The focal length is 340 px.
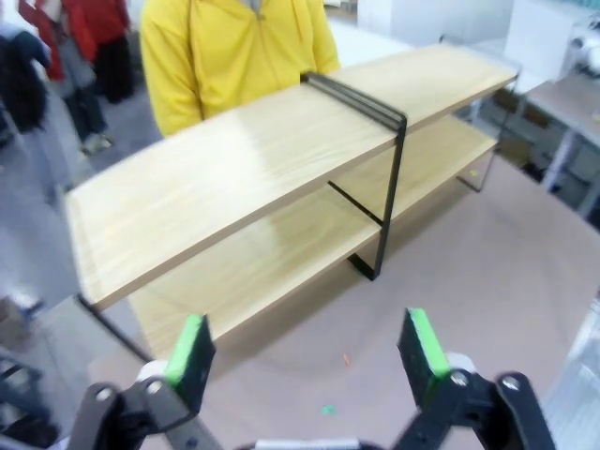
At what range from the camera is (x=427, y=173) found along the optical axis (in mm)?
622

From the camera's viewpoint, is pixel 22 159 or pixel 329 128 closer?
pixel 329 128

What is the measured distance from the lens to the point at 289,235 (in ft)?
1.796

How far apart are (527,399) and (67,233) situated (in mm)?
2602

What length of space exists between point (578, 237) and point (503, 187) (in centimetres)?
26.0

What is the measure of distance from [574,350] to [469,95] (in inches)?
21.98

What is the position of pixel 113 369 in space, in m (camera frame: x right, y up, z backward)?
(-0.363, -0.273, -0.557)

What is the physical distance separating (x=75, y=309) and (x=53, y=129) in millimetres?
1377

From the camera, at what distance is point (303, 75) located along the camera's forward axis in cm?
50.8

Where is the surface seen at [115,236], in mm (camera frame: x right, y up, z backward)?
(-194, -7, -323)

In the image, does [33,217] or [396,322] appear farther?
[33,217]

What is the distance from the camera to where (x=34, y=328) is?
4.993ft

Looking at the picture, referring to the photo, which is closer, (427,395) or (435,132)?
(427,395)

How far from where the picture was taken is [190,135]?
0.433 meters

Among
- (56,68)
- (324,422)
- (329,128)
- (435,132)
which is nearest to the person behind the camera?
(329,128)

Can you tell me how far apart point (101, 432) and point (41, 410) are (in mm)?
1845

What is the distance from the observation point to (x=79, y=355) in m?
1.435

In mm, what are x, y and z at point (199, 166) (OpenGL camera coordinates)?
(-119, 75, -387)

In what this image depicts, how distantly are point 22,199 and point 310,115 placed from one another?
10.375 ft

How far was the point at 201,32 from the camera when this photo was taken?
22.28 inches

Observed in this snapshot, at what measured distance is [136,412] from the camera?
8.8cm

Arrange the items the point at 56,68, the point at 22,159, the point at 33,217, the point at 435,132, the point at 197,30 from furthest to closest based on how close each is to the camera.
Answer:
1. the point at 22,159
2. the point at 33,217
3. the point at 56,68
4. the point at 435,132
5. the point at 197,30

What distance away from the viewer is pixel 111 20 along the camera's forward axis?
2.277 metres
